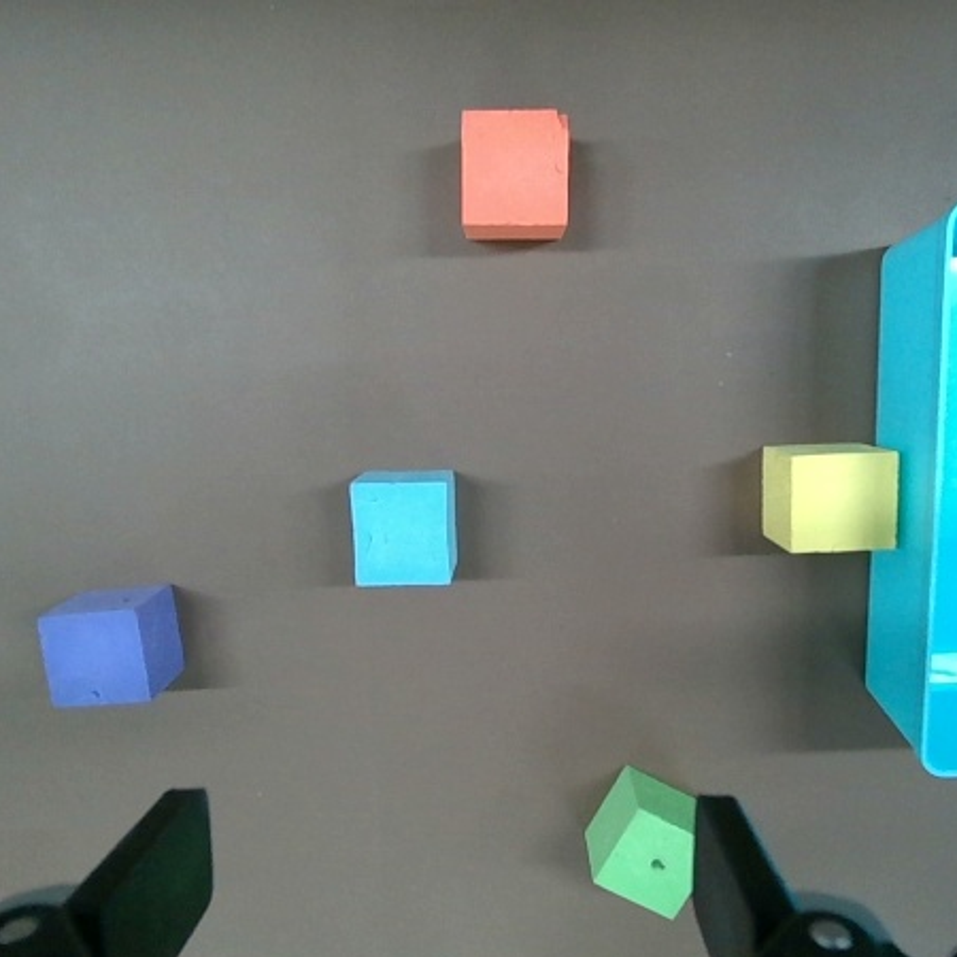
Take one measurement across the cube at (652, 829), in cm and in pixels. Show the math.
True span ≈ 8.0 cm
Edges: (621, 897), (673, 787)
Apparent span = √((673 - 621)² + (897 - 787)²) = 122 px
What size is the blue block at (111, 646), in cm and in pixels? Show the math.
True span ≈ 7.6 cm
Edges: (102, 589), (121, 703)
Apparent span = √((121 - 102)² + (703 - 589)²) = 116 px
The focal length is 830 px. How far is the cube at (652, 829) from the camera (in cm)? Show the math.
Depth = focal length · true span / apparent span = 830 · 8.0 / 122 = 54.4 cm
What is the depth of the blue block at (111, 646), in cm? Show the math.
Depth = focal length · true span / apparent span = 830 · 7.6 / 116 = 54.4 cm
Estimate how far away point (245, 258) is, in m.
0.52
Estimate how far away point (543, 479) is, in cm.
54.3
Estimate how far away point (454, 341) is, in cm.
52.7
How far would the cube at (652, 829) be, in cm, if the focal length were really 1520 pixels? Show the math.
Depth = focal length · true span / apparent span = 1520 · 8.0 / 122 = 99.7 cm
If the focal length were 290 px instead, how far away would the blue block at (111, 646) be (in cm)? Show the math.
Depth = focal length · true span / apparent span = 290 · 7.6 / 116 = 19.0 cm
